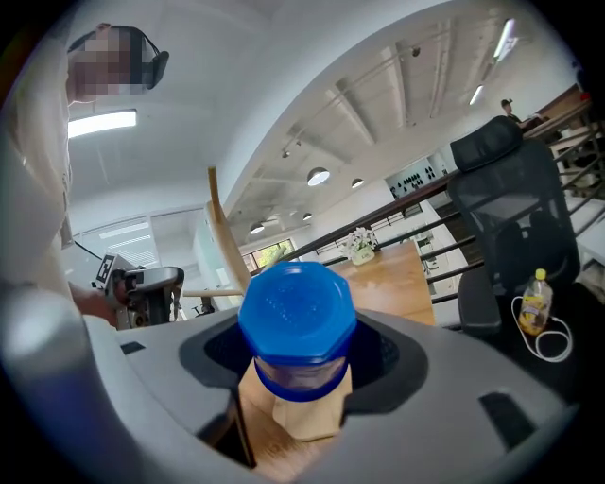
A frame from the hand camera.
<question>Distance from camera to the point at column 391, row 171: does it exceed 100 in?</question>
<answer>yes</answer>
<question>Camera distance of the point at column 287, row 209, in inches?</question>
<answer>273.0 in</answer>
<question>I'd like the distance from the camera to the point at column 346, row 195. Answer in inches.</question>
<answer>276.8 in</answer>
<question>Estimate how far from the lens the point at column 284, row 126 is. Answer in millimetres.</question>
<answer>1212 mm</answer>
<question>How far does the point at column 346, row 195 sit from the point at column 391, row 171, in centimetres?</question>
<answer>250.4 cm</answer>
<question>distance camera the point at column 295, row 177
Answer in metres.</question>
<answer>5.303 m</answer>
